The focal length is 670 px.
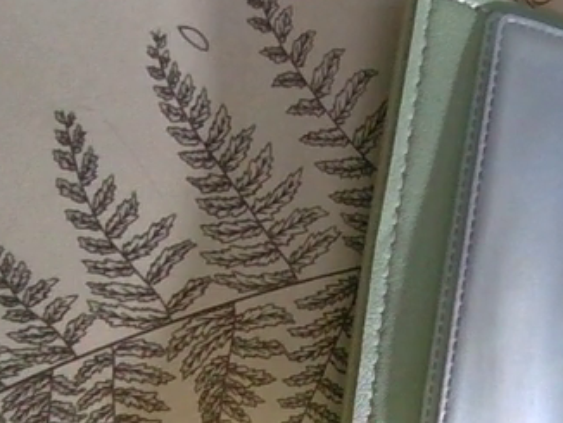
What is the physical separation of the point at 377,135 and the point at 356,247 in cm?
2.0

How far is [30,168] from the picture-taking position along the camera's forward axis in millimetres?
100

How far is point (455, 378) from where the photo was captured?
0.114 m

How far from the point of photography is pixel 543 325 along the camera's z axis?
119 mm

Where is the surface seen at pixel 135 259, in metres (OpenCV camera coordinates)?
(-0.022, 0.007, 0.105)

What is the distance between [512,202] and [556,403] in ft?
0.131

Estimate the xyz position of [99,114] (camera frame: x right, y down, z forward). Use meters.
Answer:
(-0.026, -0.014, 0.102)

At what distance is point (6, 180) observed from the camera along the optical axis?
9.9 cm

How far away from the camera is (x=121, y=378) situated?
0.346 ft

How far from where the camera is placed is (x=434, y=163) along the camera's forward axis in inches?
4.35

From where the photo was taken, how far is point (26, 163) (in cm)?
10.0

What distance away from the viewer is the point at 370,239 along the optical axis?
11.1cm

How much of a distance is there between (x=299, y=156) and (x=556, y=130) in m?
0.047

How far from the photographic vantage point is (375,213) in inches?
4.35

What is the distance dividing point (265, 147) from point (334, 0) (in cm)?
2.7

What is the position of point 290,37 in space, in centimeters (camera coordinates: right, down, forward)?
(0.2, -2.8, 11.1)

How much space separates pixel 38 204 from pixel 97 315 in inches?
0.72
